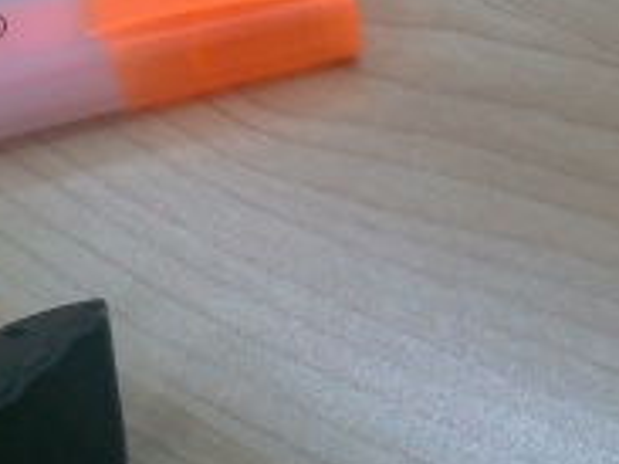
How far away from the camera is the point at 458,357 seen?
0.10 metres

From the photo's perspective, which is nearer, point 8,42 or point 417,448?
point 417,448

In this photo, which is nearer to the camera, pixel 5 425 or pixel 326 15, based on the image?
pixel 5 425

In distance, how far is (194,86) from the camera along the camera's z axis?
4.90 inches

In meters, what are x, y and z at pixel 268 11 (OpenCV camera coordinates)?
(-0.006, -0.034, 0.119)

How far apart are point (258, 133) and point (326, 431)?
2.02 inches

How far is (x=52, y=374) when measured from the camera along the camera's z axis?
7.1cm

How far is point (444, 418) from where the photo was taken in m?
0.10

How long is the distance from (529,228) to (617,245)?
0.01 meters

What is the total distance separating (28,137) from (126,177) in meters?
0.02

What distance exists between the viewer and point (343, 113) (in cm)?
12.4

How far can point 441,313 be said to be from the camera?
104 millimetres

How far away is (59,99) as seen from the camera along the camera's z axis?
0.400ft

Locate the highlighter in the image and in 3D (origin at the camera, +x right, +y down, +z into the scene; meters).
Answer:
(21, 45), at (-0.043, -0.028, 0.120)

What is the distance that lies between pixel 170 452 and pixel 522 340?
50 mm

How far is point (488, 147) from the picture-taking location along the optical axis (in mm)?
117

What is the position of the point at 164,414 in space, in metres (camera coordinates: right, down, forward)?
(-0.019, 0.025, 0.102)

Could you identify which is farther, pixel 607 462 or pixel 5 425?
pixel 607 462
